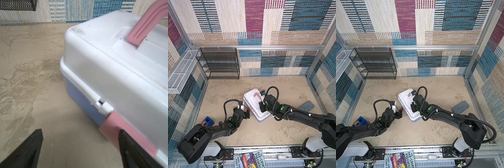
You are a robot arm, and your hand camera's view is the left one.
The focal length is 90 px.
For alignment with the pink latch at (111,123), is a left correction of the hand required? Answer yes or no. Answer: No.
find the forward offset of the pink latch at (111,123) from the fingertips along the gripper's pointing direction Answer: 0.8 cm.
